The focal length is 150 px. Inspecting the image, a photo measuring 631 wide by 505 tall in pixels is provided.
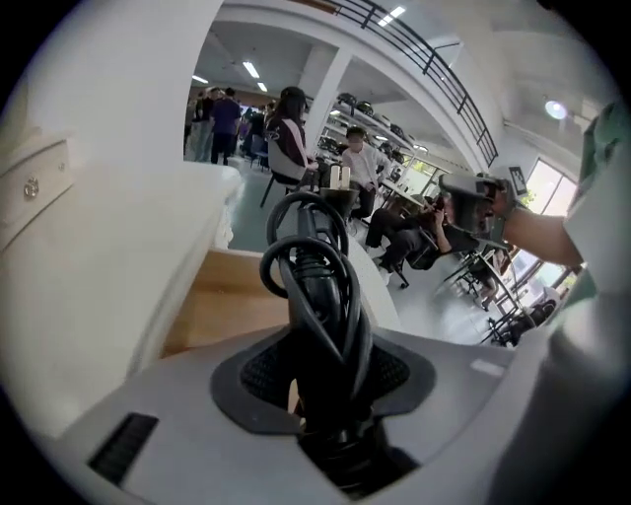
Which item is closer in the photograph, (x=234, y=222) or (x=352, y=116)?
(x=234, y=222)

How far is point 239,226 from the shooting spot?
1.35 meters

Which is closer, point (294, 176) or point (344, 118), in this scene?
point (294, 176)

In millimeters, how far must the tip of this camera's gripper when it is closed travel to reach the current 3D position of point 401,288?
1797

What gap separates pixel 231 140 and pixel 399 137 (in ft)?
10.40

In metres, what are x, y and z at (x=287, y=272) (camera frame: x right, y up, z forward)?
(-0.019, -0.014, 0.094)

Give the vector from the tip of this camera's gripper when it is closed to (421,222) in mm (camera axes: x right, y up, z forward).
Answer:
(917, 312, 1050)

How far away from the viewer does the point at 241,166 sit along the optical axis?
2713 millimetres

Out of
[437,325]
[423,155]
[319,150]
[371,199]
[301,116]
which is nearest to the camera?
[301,116]

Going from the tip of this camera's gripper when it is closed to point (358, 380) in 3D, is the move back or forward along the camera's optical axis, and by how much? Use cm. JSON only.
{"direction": "back", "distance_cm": 4.5}

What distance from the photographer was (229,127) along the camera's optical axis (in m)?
2.07

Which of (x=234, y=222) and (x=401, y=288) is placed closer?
(x=234, y=222)

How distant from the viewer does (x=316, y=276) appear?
9.2cm

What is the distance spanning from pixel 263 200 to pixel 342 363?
5.807 feet

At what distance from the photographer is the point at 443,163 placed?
131.10 inches

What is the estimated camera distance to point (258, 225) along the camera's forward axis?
144.8 cm

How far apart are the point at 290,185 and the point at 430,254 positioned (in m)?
1.39

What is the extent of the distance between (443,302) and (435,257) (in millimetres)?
1039

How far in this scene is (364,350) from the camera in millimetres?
71

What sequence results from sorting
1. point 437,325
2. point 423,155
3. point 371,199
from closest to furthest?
point 437,325
point 371,199
point 423,155

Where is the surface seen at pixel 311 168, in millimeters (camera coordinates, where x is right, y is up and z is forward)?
(-58, 750, 1238)

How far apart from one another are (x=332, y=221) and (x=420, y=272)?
2382 mm

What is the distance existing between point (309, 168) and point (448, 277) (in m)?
2.79

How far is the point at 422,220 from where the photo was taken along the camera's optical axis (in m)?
1.16

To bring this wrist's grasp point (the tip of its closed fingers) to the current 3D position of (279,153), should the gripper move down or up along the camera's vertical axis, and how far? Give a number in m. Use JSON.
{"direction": "up", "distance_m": 0.814}

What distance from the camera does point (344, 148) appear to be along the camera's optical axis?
228.3cm

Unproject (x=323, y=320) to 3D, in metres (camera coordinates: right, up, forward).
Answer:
(0.004, -0.042, 0.086)
